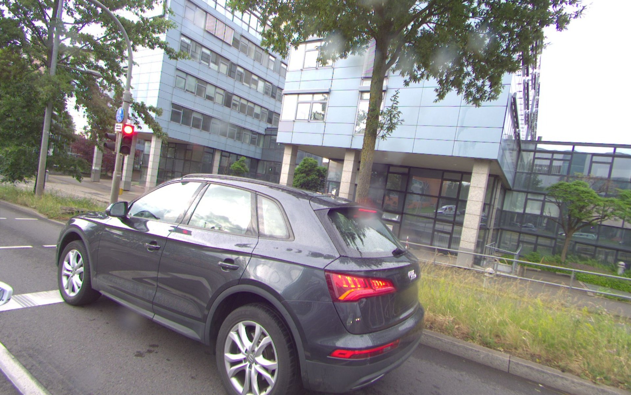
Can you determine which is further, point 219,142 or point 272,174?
point 272,174

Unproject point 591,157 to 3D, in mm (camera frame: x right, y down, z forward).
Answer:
(21438, -3648, 25289)

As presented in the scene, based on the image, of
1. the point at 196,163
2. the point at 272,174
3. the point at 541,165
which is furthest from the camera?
the point at 272,174

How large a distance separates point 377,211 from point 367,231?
14.9 inches

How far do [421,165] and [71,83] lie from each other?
19075 millimetres

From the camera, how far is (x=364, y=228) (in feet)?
11.1

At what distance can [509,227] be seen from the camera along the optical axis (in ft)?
92.1

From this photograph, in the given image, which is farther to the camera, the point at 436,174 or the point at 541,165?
the point at 541,165

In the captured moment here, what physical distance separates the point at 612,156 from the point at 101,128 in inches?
1318

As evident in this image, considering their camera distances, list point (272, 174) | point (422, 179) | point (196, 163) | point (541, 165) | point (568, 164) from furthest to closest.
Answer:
point (272, 174)
point (196, 163)
point (541, 165)
point (568, 164)
point (422, 179)

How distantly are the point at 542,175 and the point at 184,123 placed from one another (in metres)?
38.6

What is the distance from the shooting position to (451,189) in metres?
26.0

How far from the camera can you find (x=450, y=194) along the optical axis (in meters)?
26.0

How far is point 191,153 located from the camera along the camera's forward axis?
4166 centimetres

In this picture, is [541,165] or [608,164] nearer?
[608,164]

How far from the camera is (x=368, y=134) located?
623cm

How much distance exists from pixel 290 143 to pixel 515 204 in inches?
797

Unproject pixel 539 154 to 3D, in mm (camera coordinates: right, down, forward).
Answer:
(19383, -4331, 28294)

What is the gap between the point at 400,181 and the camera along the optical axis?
92.7ft

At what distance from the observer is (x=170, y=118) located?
3299 cm

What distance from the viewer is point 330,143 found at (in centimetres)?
2050

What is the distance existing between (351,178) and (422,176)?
21.0ft

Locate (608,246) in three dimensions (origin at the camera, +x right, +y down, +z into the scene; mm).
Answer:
(22049, 2938, 24506)
